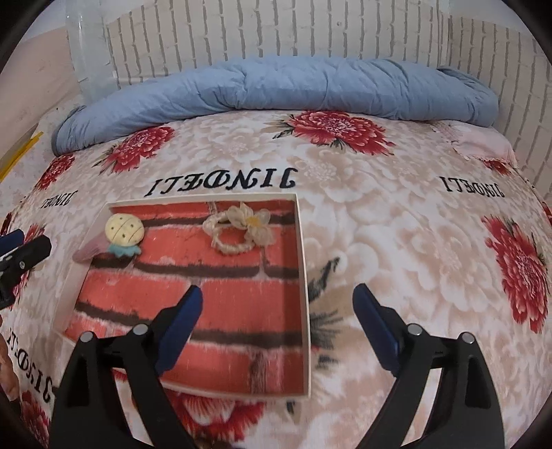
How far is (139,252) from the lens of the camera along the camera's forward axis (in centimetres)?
24.5

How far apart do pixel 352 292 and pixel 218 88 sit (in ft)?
2.063

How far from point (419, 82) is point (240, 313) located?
791mm

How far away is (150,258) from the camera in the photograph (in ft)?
0.819

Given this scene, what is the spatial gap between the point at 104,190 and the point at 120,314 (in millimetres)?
330

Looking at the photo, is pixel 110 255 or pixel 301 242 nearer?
pixel 301 242

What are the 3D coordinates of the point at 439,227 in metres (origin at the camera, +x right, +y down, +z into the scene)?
(0.255, 0.001, 0.262)

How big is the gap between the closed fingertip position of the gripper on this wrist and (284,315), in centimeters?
9.4

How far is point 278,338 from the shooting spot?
7.46 inches

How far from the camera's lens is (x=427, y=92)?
450mm

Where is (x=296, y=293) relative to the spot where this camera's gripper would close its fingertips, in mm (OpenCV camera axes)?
(20, 35, 92)

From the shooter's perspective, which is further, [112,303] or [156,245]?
[156,245]

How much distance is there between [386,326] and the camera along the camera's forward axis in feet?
0.240

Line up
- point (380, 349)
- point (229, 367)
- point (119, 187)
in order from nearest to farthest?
point (380, 349), point (229, 367), point (119, 187)

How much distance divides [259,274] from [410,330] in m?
0.187

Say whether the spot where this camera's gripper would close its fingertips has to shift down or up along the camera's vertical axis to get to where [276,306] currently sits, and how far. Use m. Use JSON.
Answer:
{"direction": "down", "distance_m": 0.047}

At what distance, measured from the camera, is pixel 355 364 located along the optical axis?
0.167 metres

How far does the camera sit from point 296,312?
0.208 meters

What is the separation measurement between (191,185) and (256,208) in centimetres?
14.2

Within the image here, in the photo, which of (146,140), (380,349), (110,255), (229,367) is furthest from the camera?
(146,140)

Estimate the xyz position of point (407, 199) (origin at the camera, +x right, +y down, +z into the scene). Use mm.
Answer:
(216, -46, 303)

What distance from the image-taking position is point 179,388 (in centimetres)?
12.7

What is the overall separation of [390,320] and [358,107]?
0.640 m

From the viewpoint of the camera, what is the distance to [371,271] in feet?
0.754

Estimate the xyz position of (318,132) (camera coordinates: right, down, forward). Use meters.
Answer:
(0.099, -0.220, 0.459)

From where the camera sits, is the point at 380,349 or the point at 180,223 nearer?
the point at 380,349

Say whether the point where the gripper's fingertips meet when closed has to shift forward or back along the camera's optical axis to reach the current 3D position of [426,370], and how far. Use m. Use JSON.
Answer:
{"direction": "back", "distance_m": 0.084}
